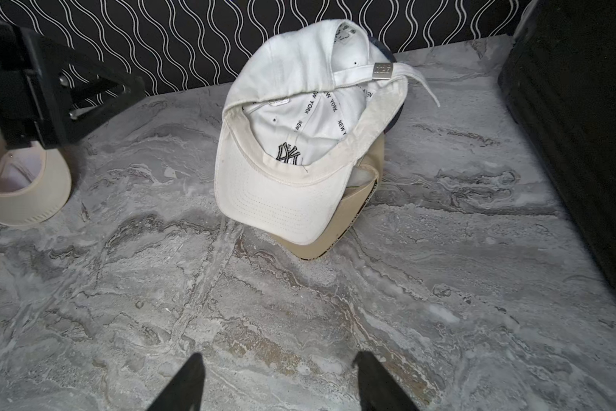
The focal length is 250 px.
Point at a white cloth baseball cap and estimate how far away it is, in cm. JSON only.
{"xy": [318, 92], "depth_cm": 30.7}
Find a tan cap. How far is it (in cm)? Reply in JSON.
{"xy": [355, 197], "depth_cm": 30.7}
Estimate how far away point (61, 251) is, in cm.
47.8
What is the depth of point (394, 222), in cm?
37.5
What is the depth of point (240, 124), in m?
0.325
